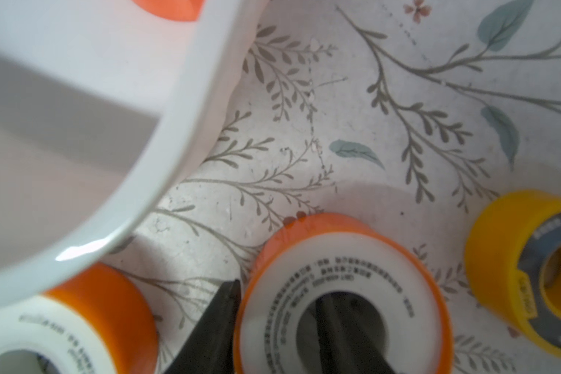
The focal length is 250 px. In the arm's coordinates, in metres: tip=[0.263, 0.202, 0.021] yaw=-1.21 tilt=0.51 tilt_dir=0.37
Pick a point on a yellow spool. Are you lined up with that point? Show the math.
Yellow spool: pixel (550, 249)
Where the gripper would land: (278, 297)
Offset right in the image ≈ 0.098 m
Offset up in the image ≈ 0.020 m
Image right, in the arm's axes = (cos(yaw), sin(yaw)) = (cos(-1.21), sin(-1.21)) = (0.353, -0.936)
Image up, in the arm's axes = (-sin(yaw), cos(yaw)) = (0.936, 0.353)
Move = offset right * image right + offset up * image up = 0.098 * (0.353, -0.936) + 0.020 * (0.936, 0.353) = (0.053, -0.085) m
Target = tip + move = (0.263, 0.202) + (0.053, -0.085) = (0.316, 0.117) m
Distance to move = sqrt(0.053^2 + (-0.085)^2) = 0.100 m
Lined up (within 0.02 m)? 0.100 >= 0.02, so no
